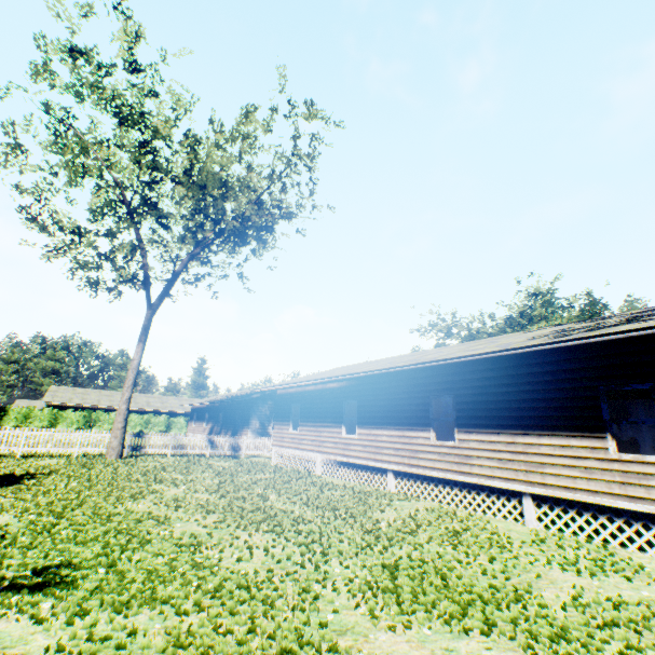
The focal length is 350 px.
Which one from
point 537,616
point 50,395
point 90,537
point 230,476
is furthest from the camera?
point 50,395

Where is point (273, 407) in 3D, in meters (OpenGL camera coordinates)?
(-4.82, -7.13, -30.65)

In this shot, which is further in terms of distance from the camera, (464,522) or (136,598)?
(464,522)

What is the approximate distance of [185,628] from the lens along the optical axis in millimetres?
3803

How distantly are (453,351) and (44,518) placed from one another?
12.6 m

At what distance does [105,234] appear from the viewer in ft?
58.7

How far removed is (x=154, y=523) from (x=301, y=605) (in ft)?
15.1

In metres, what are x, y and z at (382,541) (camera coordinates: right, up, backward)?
(1.11, -4.34, -7.04)

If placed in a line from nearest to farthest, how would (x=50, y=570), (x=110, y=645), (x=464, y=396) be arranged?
(x=110, y=645)
(x=50, y=570)
(x=464, y=396)

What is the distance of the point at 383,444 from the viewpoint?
13.7 m

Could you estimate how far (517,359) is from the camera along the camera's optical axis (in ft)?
33.0

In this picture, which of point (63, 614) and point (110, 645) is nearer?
point (110, 645)

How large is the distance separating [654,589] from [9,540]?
35.0ft

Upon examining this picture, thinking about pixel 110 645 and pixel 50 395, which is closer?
pixel 110 645

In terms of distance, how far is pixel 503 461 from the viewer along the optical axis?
9811 mm

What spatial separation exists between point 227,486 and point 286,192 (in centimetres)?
1961

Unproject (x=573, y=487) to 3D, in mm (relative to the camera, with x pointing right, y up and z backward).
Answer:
(5870, -3826, -8364)

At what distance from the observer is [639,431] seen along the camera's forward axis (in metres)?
15.2

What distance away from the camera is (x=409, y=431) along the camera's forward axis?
1275 cm

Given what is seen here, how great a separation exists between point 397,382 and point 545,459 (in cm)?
565

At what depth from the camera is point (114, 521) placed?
725 centimetres

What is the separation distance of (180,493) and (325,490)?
4.94m

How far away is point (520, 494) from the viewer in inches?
368
